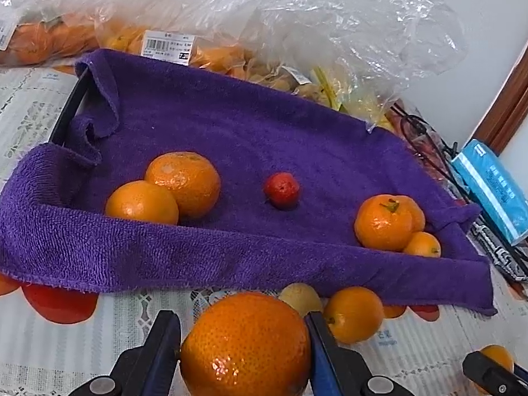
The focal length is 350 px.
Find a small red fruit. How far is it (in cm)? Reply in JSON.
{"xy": [281, 188], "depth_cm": 22.6}
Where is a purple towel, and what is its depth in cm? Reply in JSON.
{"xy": [51, 233], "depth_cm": 12.6}
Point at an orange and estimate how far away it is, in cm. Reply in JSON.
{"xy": [247, 350], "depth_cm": 9.0}
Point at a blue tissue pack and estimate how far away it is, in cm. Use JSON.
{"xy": [484, 175], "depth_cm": 39.6}
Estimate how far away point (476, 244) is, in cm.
35.6
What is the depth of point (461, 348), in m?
0.217
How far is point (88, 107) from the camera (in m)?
0.228
